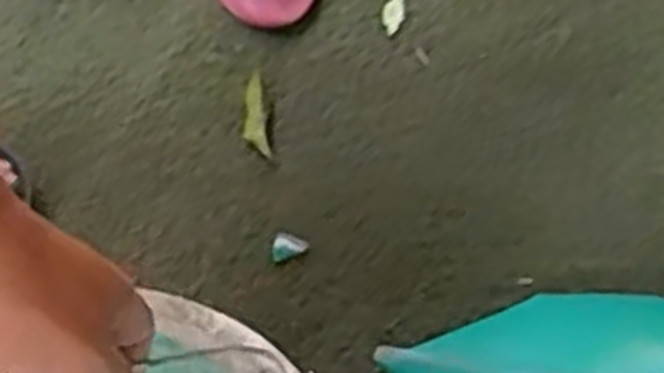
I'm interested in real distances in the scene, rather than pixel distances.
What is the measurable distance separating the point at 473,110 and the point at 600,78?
0.353ft

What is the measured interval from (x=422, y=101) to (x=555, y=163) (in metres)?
0.119

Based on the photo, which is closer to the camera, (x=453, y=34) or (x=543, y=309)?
(x=543, y=309)

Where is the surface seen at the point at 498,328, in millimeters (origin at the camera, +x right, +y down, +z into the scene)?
(121, 103, 831)

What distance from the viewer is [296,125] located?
3.052 feet

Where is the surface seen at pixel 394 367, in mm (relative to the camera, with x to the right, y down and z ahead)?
(46, 133, 838)

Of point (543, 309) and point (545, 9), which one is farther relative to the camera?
point (545, 9)

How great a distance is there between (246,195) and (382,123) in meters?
0.127

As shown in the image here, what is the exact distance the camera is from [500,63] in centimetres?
96.1

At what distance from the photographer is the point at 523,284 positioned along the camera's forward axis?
87.6cm

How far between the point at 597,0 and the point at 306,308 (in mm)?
359

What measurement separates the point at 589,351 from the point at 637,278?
0.114 meters

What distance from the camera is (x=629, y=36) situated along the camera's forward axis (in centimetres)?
95.9

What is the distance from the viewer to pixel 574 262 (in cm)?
88.1

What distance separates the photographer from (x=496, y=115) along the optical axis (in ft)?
3.100

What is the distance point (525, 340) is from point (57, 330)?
489 millimetres

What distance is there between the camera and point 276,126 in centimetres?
92.8

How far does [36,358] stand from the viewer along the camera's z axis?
15.08 inches

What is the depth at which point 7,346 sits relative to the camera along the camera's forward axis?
37.8cm

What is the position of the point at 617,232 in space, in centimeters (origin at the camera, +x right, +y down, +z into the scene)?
(22.1, 3.6, 89.4)
